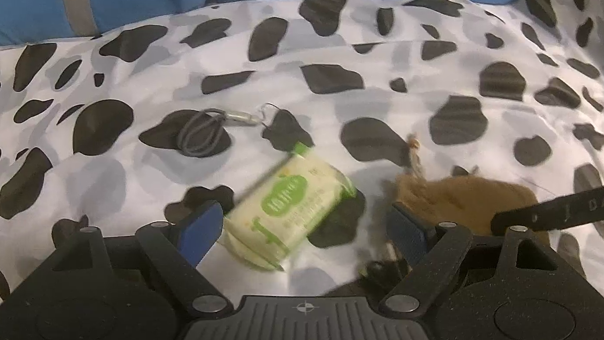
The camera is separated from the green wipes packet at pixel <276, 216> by 23 centimetres.
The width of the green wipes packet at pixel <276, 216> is 5 centimetres.
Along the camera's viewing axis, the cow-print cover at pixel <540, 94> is 34 centimetres out.
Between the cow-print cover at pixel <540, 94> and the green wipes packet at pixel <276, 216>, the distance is 37 centimetres.
